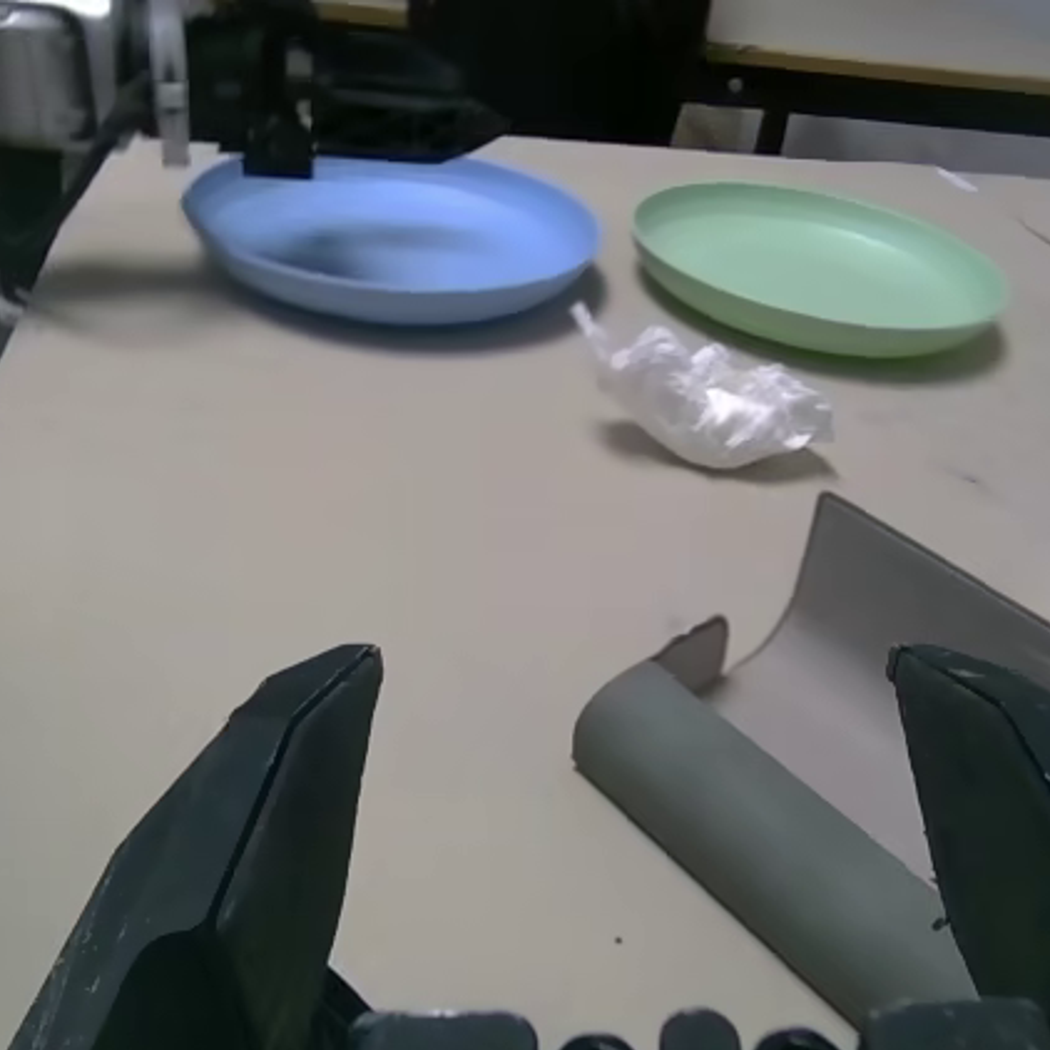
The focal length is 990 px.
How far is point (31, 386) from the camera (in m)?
0.336
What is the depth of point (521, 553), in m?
0.303
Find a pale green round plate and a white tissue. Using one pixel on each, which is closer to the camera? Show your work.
Pale green round plate: at (814, 272), depth: about 51.9 cm
White tissue: at (722, 411), depth: about 34.6 cm
Compare the depths: 34.6 < 51.9
Answer: white tissue
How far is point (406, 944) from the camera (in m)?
0.196
